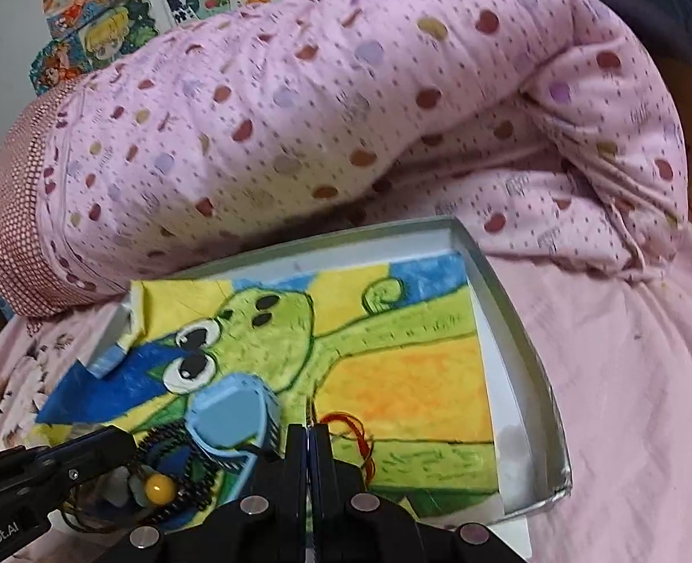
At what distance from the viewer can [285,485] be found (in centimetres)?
8.0

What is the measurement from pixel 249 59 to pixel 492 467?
339 mm

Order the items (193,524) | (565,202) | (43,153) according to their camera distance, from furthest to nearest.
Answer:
1. (43,153)
2. (565,202)
3. (193,524)

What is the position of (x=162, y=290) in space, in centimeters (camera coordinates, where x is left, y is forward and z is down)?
(19.0, 33.3, 0.4)

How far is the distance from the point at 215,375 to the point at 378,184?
228 millimetres

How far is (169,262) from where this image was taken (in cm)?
35.5

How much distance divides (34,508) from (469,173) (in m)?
0.374

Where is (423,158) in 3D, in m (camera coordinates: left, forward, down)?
(-0.075, 0.319, -0.119)

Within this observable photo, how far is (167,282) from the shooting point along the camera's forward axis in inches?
13.19

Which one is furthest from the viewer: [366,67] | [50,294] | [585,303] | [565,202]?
[50,294]

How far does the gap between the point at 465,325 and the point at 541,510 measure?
14.0cm

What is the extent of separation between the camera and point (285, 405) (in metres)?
0.222

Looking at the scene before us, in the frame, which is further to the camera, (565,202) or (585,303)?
(565,202)

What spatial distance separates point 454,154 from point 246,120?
18.9 cm

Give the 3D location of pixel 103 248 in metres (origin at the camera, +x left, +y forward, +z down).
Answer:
(0.255, 0.312, -0.046)

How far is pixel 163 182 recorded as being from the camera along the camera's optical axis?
0.268 metres

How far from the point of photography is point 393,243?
317 millimetres

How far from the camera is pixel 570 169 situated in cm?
26.5

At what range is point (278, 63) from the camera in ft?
0.757

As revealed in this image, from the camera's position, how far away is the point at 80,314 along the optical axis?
0.420 metres

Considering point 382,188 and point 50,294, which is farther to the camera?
point 50,294

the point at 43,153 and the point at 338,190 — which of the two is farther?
the point at 43,153

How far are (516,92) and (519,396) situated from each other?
23.7cm
